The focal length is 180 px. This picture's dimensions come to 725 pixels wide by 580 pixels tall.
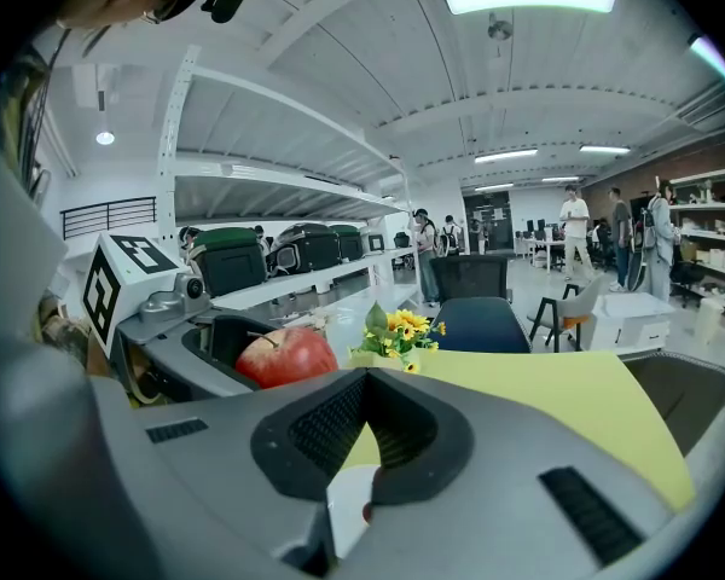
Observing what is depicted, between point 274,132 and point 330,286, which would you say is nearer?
point 274,132

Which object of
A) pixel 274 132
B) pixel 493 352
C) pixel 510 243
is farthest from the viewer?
pixel 510 243

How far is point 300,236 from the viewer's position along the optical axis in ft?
2.69

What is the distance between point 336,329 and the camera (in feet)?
3.72

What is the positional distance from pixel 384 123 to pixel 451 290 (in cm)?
268.8

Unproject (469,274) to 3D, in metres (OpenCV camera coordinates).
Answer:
(0.674, -0.090, 1.048)

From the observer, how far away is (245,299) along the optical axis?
0.53m

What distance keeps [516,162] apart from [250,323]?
6072mm

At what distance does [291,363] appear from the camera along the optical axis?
0.11 m

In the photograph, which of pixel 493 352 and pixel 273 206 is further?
pixel 273 206

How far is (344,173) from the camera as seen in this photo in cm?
159.4

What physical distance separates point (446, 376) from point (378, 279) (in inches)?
78.17

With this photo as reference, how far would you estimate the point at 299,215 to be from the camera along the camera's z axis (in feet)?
4.37

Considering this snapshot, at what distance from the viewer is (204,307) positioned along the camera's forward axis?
14.9cm

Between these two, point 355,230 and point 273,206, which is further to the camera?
point 355,230

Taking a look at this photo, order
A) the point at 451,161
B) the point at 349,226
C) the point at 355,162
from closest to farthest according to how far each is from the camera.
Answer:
the point at 349,226, the point at 355,162, the point at 451,161

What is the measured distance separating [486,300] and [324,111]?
8.042ft

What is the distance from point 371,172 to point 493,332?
1.75 m

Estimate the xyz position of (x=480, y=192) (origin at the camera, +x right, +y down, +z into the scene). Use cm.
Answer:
(355.7, -290.8, 449.0)

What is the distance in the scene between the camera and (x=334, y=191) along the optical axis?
874mm

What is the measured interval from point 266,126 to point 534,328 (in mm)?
2139

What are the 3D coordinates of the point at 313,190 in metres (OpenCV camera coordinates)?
(-0.235, -0.471, 0.782)

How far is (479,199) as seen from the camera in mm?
4523
